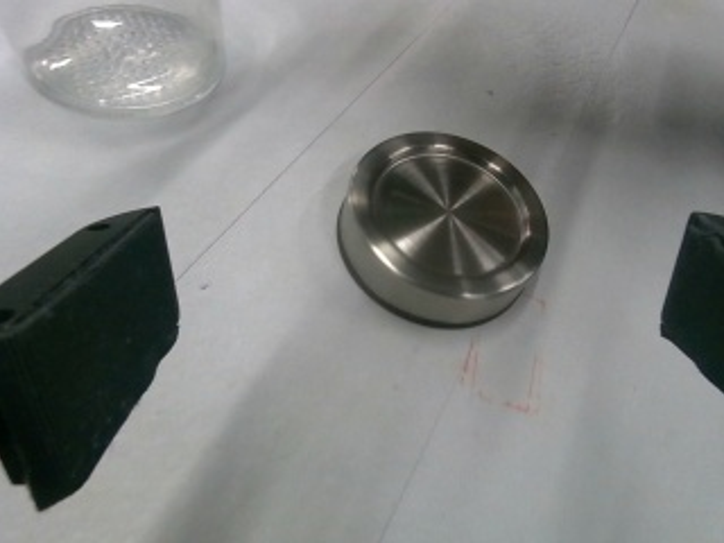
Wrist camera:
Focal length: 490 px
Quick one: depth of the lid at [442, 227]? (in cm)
16.2 centimetres
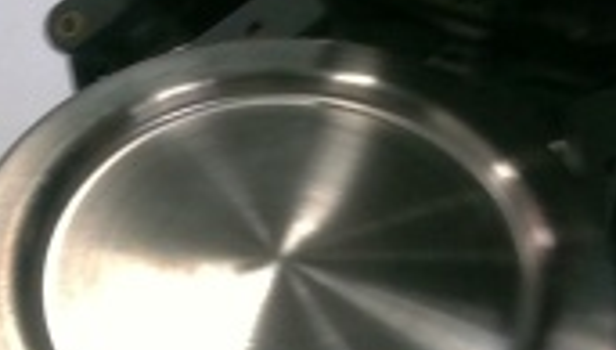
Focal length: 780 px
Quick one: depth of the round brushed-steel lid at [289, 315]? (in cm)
7.9 centimetres
